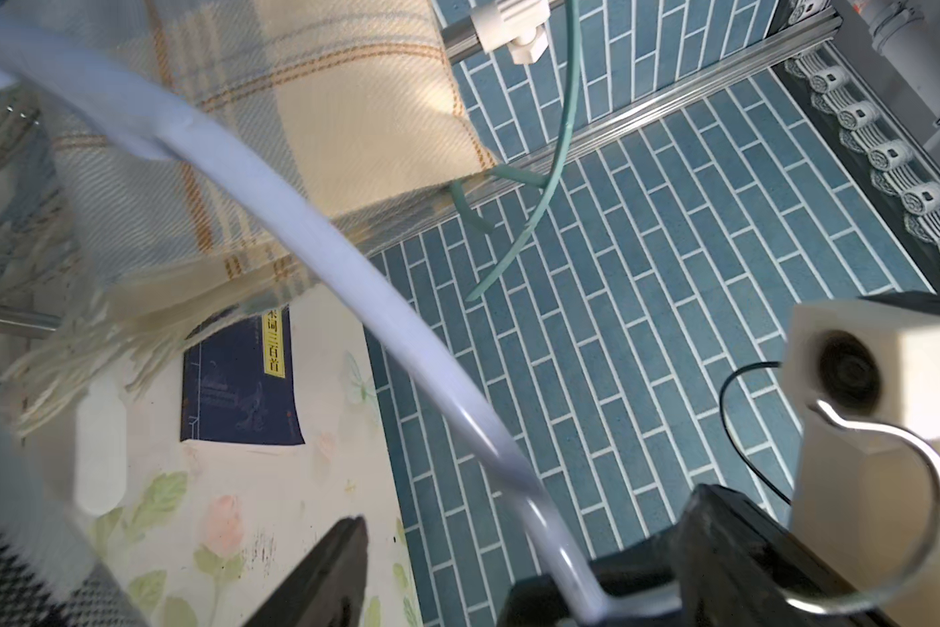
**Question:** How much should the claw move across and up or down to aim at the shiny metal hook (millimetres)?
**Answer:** 92 millimeters to the right; 22 millimeters down

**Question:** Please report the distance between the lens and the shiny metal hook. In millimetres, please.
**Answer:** 107 millimeters

